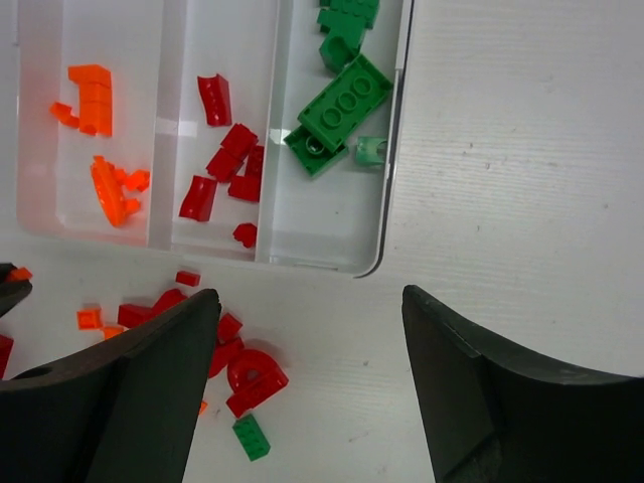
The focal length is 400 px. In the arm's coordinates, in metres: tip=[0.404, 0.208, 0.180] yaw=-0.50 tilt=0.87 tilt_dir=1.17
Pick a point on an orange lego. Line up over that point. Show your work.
Orange lego: pixel (117, 206)
Going straight down, the gripper lands at: (340, 267)
Offset right in the image ~ -0.166 m
Offset up in the image ~ 0.048 m
Image right, in the arm's axes = (cos(yaw), sin(yaw)) = (cos(-0.50), sin(-0.50)) = (0.878, -0.479)
Image up, in the arm's axes = (-sin(yaw), cos(yaw)) = (0.479, 0.878)
Move = offset right * image right + offset up * image up = -0.166 * (0.878, -0.479) + 0.048 * (0.479, 0.878) = (-0.123, 0.122) m
New position = tip + move = (0.404, 0.208) + (-0.123, 0.122) = (0.281, 0.330) m
Distance to move = sqrt((-0.123)**2 + 0.122**2) = 0.173 m
Lined up before moving (within 0.02 m)? 0.173 >= 0.02, so no
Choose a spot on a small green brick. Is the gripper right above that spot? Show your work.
Small green brick: pixel (256, 445)
Going straight down, the gripper lands at: (340, 267)
Offset right in the image ~ -0.069 m
Offset up in the image ~ -0.139 m
Image right, in the arm's axes = (cos(yaw), sin(yaw)) = (cos(-0.50), sin(-0.50)) = (0.878, -0.479)
Image up, in the arm's axes = (-sin(yaw), cos(yaw)) = (0.479, 0.878)
Move = offset right * image right + offset up * image up = -0.069 * (0.878, -0.479) + (-0.139) * (0.479, 0.878) = (-0.127, -0.089) m
New position = tip + move = (0.404, 0.208) + (-0.127, -0.089) = (0.277, 0.119) m
Distance to move = sqrt((-0.127)**2 + (-0.089)**2) = 0.155 m
Lined up (within 0.02 m)? 0.155 >= 0.02, so no
